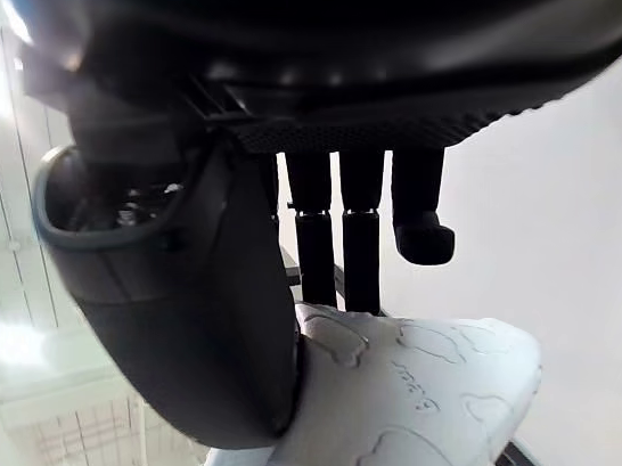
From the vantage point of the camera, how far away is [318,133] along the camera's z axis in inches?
2.39

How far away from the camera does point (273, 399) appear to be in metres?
0.071

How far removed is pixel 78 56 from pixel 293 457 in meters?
0.079

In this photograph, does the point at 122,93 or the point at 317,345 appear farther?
the point at 317,345

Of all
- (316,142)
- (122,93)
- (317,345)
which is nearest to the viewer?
(122,93)

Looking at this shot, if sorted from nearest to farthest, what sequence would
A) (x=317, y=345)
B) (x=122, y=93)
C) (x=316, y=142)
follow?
(x=122, y=93) < (x=316, y=142) < (x=317, y=345)

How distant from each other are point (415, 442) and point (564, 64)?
2.90 inches

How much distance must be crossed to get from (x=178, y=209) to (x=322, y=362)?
2.25 inches

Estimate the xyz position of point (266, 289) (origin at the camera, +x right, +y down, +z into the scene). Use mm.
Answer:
(-9, 11, 68)

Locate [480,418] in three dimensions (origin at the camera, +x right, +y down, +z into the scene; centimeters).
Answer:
(3.9, 4.2, 7.7)

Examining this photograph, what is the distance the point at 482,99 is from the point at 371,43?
20 millimetres

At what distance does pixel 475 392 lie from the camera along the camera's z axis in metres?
0.081

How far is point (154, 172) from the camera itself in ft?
0.179

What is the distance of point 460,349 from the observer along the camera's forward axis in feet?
0.296

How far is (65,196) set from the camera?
2.17 inches

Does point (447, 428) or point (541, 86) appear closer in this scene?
point (541, 86)

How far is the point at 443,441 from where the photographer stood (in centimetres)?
7.2

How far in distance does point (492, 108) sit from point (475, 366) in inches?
2.49

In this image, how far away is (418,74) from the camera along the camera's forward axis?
4.6 centimetres

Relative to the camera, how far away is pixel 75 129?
50mm

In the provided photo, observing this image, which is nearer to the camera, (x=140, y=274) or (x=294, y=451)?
(x=140, y=274)

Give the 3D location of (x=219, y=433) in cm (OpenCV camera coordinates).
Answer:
(-1.8, 4.0, 6.8)

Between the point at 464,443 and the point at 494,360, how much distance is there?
24 millimetres
